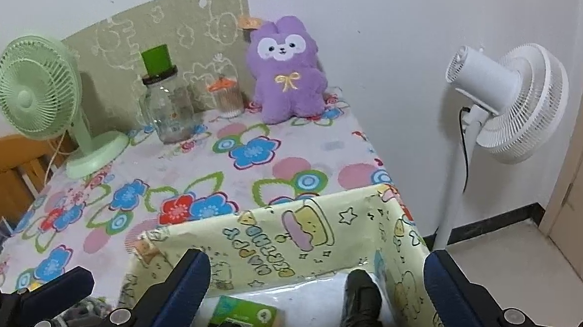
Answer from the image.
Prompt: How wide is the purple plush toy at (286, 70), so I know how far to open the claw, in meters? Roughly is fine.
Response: 0.13 meters

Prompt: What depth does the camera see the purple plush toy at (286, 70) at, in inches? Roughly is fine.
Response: 21 inches

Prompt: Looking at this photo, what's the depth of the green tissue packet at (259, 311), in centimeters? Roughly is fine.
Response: 21 centimeters

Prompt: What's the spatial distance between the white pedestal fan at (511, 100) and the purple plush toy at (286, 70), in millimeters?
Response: 467 millimeters

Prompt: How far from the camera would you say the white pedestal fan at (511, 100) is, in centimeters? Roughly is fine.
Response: 54 centimeters

